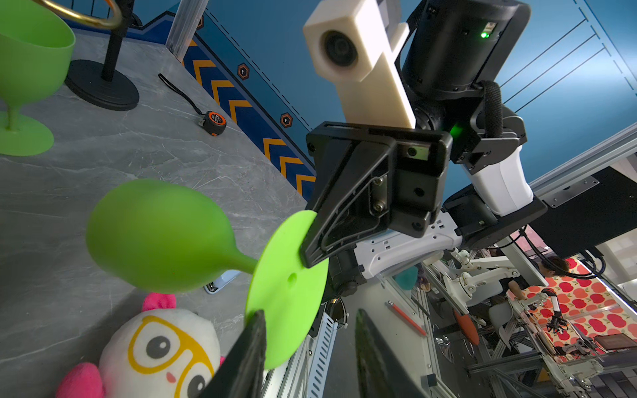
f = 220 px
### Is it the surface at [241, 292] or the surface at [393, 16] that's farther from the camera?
The surface at [241, 292], I'd say.

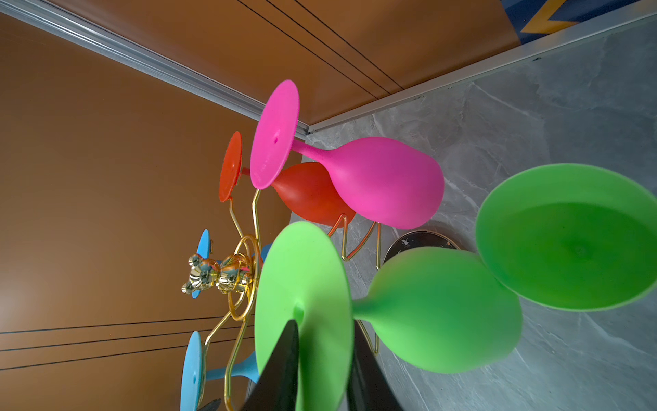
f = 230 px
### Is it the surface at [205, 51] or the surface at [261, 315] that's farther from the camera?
The surface at [205, 51], I'd say.

